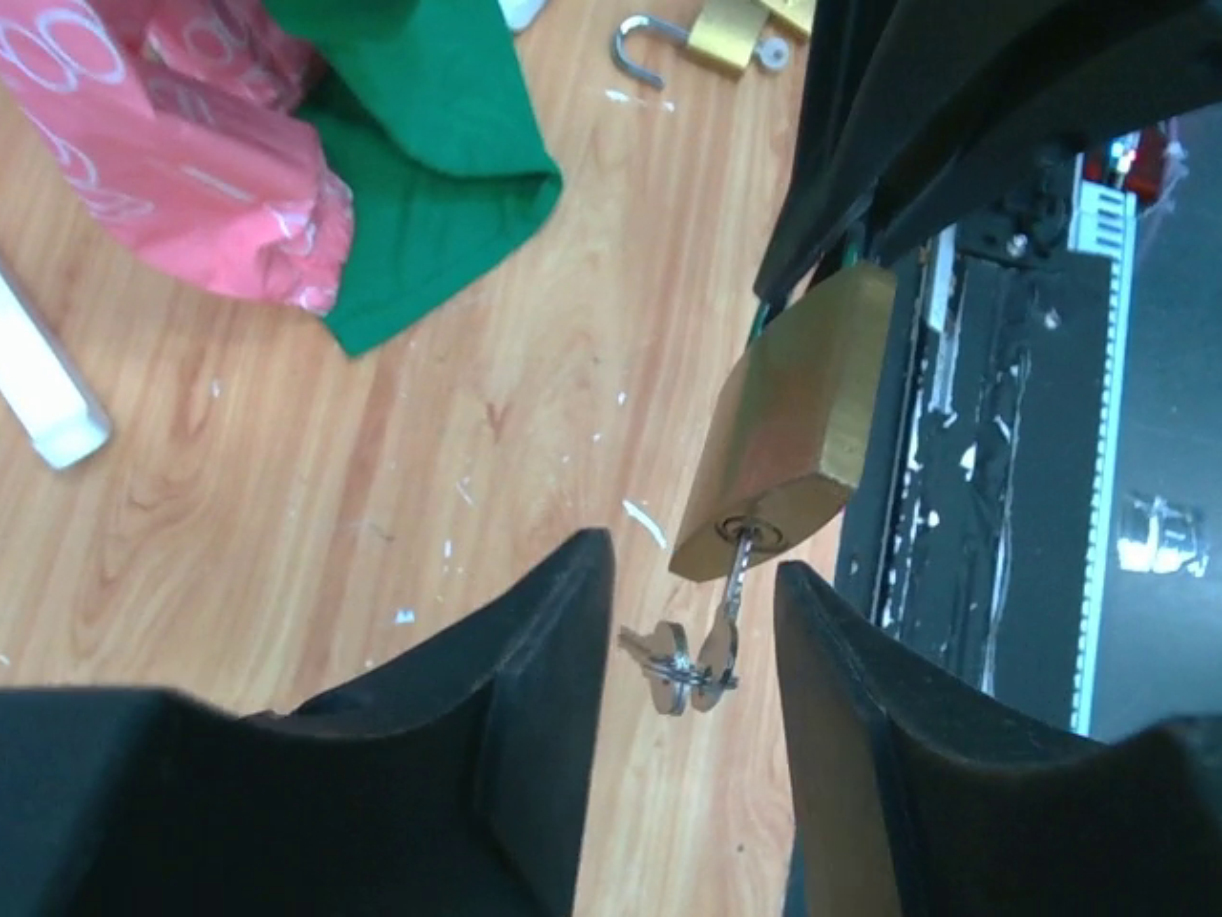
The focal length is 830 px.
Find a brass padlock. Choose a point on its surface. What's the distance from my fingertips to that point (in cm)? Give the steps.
Where the fingertips would meet: at (677, 570), depth ~ 14.9 cm
Brass padlock: at (787, 440), depth ~ 15.0 cm
Ahead = object depth - fingertip depth = 15.0 - 14.9 = 0.1 cm
Right of the fingertips ~ 2.0 cm
Down from the fingertips ~ -2.3 cm
Total distance = sqrt(ahead**2 + right**2 + down**2) = sqrt(0.1**2 + 2.0**2 + (-2.3)**2) = 3.0 cm
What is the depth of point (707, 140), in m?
0.50
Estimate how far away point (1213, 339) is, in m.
0.52
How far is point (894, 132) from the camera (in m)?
0.16
